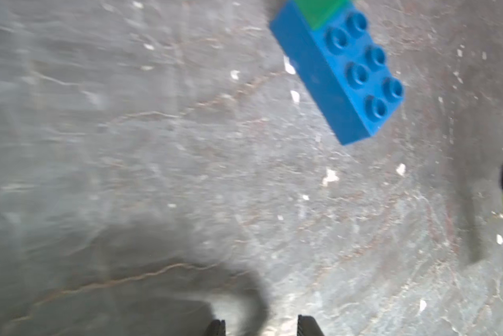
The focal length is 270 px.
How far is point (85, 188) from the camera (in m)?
0.08
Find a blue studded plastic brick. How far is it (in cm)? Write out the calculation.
Location: (336, 57)
Edges: (304, 83), (372, 41)
Size in pixels = sqrt((372 - 304)**2 + (83 - 41)**2) = 80 px
True size ~ 3.6 cm
Distance from the camera = focal length * true size / size in pixels = 270 * 3.6 / 80 = 12.2 cm
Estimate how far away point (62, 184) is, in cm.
8.1
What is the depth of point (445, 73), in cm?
18.4
